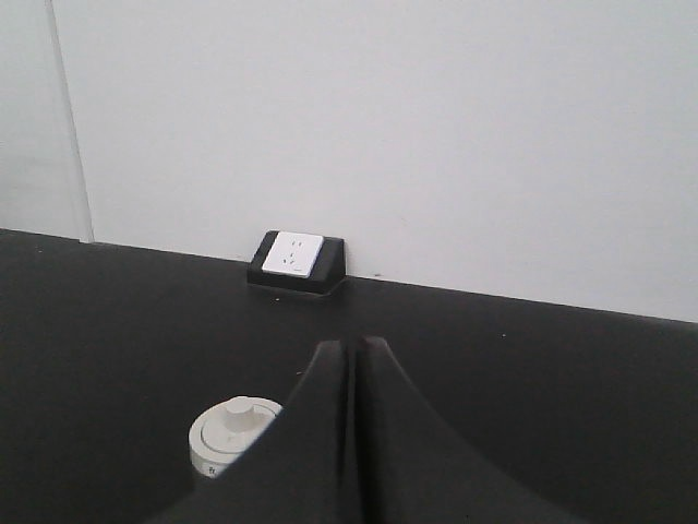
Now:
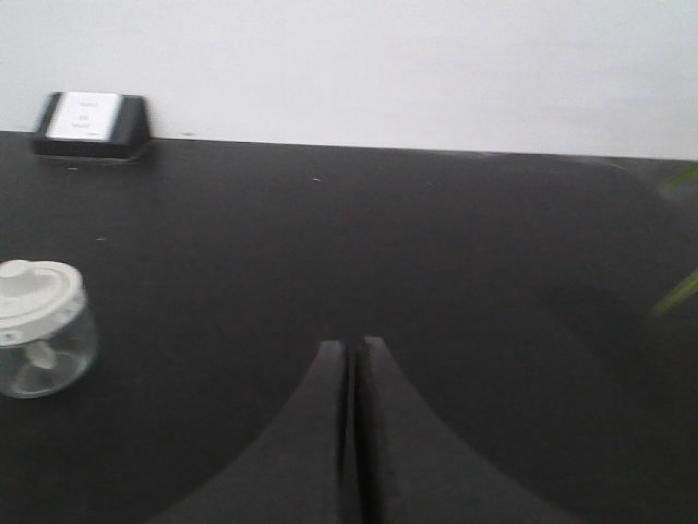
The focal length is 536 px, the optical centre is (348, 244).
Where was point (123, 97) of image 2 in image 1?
[326, 239]
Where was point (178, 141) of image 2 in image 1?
[368, 280]
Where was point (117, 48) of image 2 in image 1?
[328, 198]
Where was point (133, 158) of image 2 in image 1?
[328, 294]
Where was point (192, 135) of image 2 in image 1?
[381, 276]
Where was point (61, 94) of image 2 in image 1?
[275, 233]
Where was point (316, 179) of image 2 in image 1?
[502, 333]
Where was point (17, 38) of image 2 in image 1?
[251, 187]
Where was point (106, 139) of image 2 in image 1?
[308, 275]
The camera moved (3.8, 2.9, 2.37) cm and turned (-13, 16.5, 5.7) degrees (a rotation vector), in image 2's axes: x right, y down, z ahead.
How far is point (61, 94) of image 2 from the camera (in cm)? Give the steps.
Same point in image 1: (275, 233)
Lens distortion: small
With the camera's turn undone = (275, 233) rotated by (13, -16.5, -5.7) degrees = (93, 118)
Shift in x = 93 - 61 = 32 px
Pixels from centre = 93 - 348 = -255 px
Depth = (focal length * move right - pixels from centre * move ahead) / shift = (536 * 3.8 - (-255) * 2.37) / 32 = (2036.8 - (-604.35)) / 32 = 2641.15 / 32 = 82.5 cm
